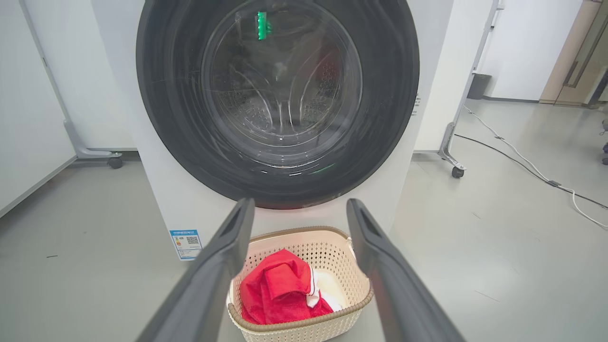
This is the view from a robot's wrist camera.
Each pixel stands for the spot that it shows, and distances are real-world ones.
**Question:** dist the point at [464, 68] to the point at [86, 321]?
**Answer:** ~151 centimetres.

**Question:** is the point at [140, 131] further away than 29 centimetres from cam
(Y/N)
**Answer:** Y.

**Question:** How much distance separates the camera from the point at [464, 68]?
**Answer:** ~99 centimetres.

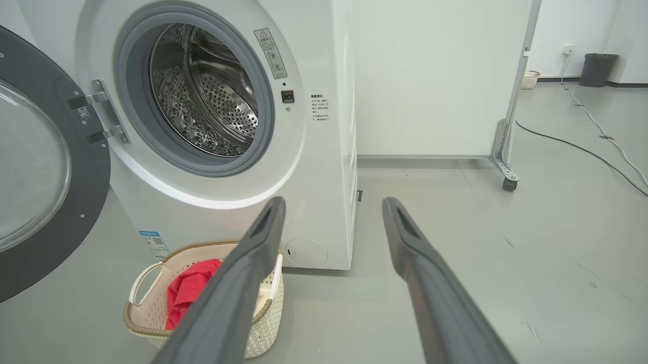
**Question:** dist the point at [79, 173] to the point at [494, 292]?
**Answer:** ~91 centimetres.

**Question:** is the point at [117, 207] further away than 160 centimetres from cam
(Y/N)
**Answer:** N.

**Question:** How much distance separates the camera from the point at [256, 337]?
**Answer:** ~45 centimetres.

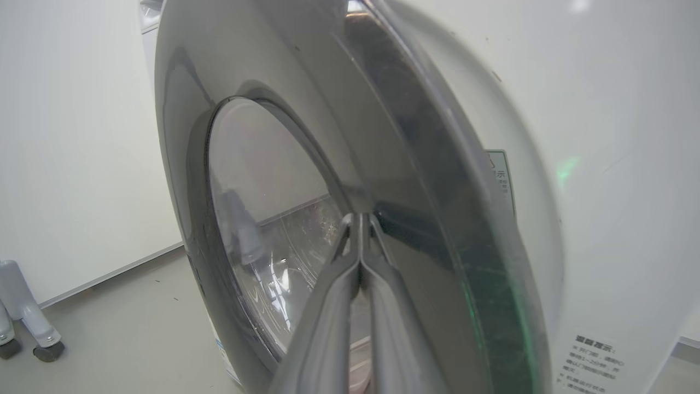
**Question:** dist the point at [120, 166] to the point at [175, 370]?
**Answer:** ~60 centimetres.

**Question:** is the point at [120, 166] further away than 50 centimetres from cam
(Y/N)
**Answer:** Y.

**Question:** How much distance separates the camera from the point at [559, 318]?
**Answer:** ~16 centimetres.

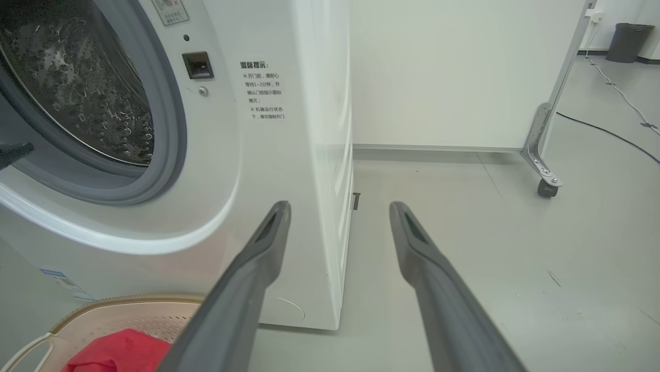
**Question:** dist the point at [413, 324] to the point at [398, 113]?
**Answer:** ~60 centimetres.

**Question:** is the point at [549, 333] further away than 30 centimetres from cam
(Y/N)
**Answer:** Y.

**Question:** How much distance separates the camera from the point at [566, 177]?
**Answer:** ~79 centimetres.

